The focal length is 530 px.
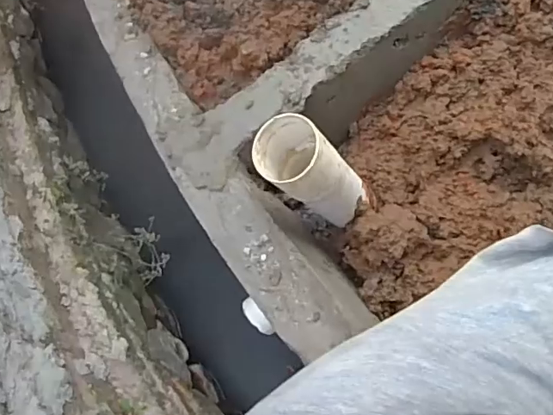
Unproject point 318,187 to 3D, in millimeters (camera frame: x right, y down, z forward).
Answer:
(57, -28, 713)

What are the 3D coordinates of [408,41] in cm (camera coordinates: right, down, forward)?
(22.6, -28.5, 86.1)

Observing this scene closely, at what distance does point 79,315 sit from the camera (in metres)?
1.082

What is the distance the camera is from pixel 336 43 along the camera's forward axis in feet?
2.745

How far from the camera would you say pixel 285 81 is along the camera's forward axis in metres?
0.842

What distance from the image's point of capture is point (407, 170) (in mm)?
902

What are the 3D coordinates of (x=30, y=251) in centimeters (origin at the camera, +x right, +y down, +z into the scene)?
(-55.3, 12.5, 110.3)

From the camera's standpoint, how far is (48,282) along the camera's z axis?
110.1 cm

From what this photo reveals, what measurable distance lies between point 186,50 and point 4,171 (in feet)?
2.080

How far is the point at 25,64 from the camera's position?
1.552m

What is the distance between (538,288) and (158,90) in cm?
80.5

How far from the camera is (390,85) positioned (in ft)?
3.016

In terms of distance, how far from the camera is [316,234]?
95.8 cm

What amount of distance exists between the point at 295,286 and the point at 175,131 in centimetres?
32.9

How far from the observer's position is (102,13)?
103.9 centimetres
